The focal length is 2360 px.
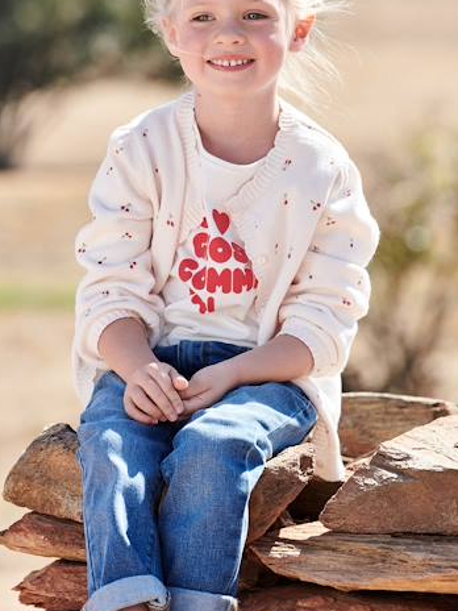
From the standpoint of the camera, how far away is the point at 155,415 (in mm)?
4810

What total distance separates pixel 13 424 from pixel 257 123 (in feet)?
29.3

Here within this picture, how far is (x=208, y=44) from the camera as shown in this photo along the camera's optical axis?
5063mm

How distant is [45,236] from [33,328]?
5810 millimetres

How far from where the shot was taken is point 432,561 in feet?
15.1

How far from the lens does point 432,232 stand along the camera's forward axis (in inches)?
535

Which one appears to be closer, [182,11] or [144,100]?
[182,11]

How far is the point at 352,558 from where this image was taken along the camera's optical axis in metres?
4.74

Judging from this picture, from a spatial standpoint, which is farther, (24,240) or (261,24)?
(24,240)

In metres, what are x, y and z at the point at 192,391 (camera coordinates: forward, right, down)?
(4.86, -0.07, 0.18)

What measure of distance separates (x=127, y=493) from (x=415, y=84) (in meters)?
45.3

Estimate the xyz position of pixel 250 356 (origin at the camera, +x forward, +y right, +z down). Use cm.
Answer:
(496, 5, 11)

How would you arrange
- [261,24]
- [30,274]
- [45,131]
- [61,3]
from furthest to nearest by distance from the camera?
[45,131] → [61,3] → [30,274] → [261,24]

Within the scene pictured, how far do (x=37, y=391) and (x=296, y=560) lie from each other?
1049 cm

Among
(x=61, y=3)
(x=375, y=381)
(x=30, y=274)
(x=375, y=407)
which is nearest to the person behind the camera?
(x=375, y=407)

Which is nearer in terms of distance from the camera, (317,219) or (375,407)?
(317,219)

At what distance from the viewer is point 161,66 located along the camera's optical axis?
37.9 metres

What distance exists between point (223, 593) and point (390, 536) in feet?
1.48

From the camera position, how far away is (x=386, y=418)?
6.35 m

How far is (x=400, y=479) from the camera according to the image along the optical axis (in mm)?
4755

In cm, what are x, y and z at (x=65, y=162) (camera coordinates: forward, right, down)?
(4063, -281, -245)

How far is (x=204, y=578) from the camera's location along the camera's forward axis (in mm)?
4473

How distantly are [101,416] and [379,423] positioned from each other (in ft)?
5.29
